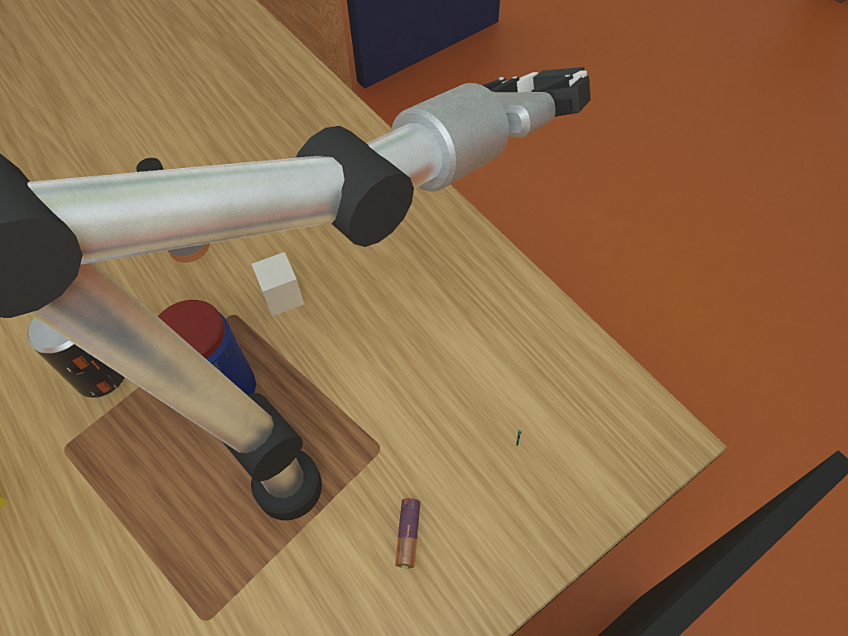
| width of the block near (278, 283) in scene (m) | 0.044 |
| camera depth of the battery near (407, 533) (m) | 0.726 |
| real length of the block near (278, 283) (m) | 0.073 |
